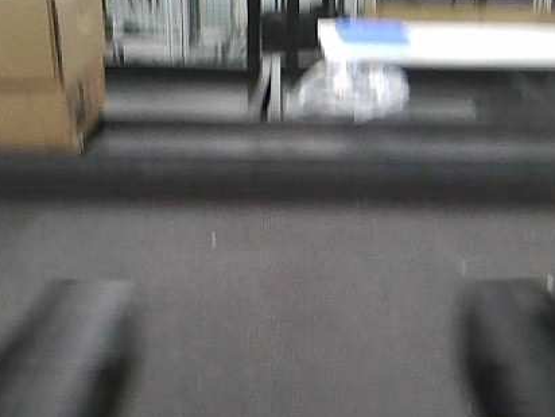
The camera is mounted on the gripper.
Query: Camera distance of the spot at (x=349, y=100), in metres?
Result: 1.537m
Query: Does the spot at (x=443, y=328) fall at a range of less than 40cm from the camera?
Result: no
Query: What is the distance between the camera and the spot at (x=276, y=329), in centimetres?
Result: 69.4cm
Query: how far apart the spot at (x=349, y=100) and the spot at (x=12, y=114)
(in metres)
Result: 0.814m
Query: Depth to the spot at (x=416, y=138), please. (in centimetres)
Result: 104.1cm
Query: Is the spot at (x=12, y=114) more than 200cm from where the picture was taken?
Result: no
